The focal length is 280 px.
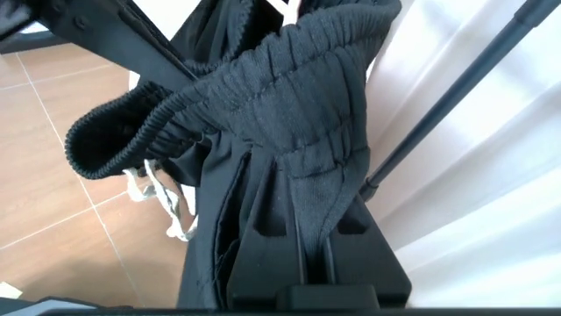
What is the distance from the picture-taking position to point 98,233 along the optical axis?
1.120 meters

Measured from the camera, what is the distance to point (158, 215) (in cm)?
122.9

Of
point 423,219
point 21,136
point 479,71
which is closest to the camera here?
point 479,71

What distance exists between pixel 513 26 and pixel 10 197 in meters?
1.573

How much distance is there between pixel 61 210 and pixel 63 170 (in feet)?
0.646

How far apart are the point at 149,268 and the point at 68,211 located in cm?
41.3

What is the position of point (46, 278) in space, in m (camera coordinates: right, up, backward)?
(-0.825, -0.424, -0.981)

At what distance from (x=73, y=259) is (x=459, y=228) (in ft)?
4.382

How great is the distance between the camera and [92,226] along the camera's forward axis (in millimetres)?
1127

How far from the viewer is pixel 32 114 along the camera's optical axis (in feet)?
4.421

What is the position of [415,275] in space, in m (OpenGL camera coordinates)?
(0.503, -0.427, -1.028)

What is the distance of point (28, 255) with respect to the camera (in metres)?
1.005

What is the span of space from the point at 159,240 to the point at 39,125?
83.3 cm

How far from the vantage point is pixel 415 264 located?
1.020 metres

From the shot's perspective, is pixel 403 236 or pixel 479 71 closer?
pixel 479 71

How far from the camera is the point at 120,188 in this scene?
123.9cm

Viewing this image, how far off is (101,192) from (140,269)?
39.6cm

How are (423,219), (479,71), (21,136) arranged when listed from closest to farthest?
1. (479,71)
2. (423,219)
3. (21,136)

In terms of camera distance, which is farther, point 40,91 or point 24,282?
point 40,91

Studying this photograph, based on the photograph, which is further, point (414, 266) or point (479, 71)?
point (414, 266)

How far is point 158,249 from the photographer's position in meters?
1.147

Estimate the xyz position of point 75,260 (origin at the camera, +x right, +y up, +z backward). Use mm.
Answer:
(-764, -379, -1040)

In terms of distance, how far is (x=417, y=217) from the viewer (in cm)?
92.6
